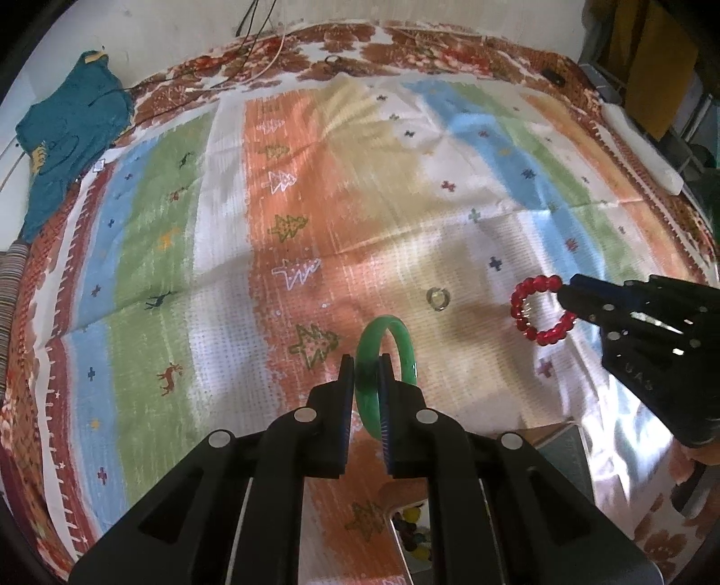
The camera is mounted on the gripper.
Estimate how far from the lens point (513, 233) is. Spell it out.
Twenty-seven centimetres

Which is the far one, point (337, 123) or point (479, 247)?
Point (337, 123)

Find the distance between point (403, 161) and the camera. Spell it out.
Thirty-one centimetres

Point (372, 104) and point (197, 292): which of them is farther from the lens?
Point (372, 104)

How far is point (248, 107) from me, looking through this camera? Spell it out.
Thirty-seven centimetres

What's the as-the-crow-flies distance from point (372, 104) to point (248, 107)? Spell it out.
Twenty-two centimetres

